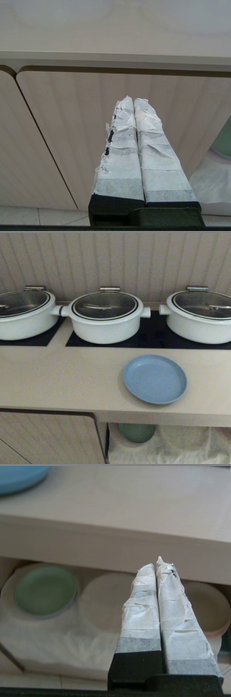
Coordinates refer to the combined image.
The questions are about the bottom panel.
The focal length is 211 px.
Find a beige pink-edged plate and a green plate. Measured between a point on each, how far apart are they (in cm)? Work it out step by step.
Beige pink-edged plate: at (212, 609), depth ≈ 73.0 cm
Green plate: at (44, 591), depth ≈ 72.2 cm
Difference in the image plane ≈ 58.4 cm
Depth difference = 73.0 - 72.2 = 0.8 cm
Straight-line distance = √(difference in the image plane² + depth difference²) = √(58.4² + 0.8²) = 58.4 cm
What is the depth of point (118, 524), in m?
0.300
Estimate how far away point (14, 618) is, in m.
0.649
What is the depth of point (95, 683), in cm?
96.8
